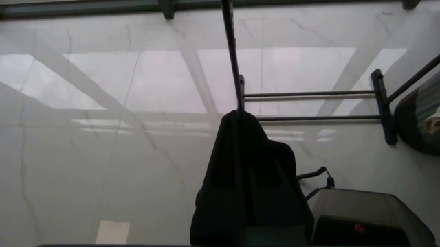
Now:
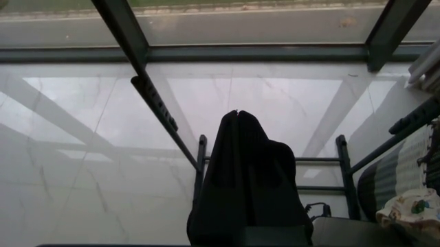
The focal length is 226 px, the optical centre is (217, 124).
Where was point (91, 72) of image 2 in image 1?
[119, 24]
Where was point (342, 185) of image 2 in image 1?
[378, 114]
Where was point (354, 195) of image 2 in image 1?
[391, 121]
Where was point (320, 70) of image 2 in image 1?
[352, 10]
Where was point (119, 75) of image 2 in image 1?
[148, 25]
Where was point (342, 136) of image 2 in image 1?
[378, 70]
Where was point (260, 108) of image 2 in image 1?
[294, 51]
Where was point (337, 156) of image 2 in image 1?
[372, 88]
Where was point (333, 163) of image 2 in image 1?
[368, 95]
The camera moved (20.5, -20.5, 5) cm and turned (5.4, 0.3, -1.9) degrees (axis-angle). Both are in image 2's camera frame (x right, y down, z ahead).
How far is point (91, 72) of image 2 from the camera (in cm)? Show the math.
In image 1: (119, 24)
Lens distortion: small
Corrected for the turn = (119, 24) rotated by (-5.4, -0.3, 1.9) degrees = (124, 45)
Shift in x = 124 - 91 = 33 px
Pixels from centre = 124 - 217 = -93 px
Depth = (focal length * move right - pixels from centre * move ahead) / shift = (226 * 20.5 - (-93) * 5) / 33 = (4633 - (-465)) / 33 = 5098 / 33 = 154.5 cm
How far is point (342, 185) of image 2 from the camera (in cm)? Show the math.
In image 1: (378, 114)
Lens distortion: small
Corrected for the turn = (378, 114) rotated by (-5.4, -0.3, 1.9) degrees = (376, 141)
Shift in y = 141 - 185 = -44 px
Pixels from centre = 141 - 124 = 17 px
Depth = (focal length * move down - pixels from centre * move ahead) / shift = (226 * (-20.5) - 17 * 5) / (-44) = (-4633 - 85) / (-44) = -4718 / (-44) = 107.2 cm
